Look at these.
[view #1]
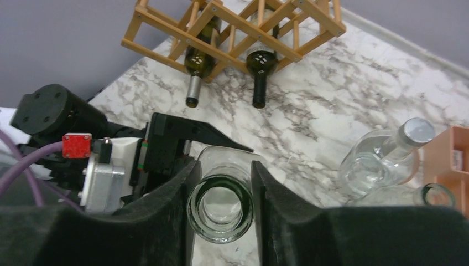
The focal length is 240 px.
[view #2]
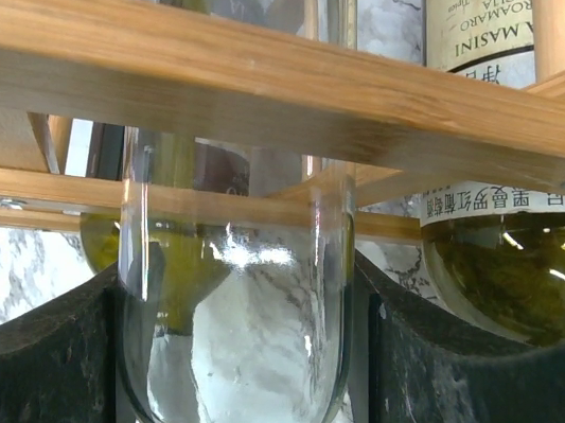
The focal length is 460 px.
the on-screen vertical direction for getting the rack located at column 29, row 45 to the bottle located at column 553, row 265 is down
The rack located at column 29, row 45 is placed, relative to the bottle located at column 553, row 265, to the left in this shot.
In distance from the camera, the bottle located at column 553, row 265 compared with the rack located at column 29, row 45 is farther.
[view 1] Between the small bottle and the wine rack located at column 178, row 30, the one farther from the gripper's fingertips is the wine rack.
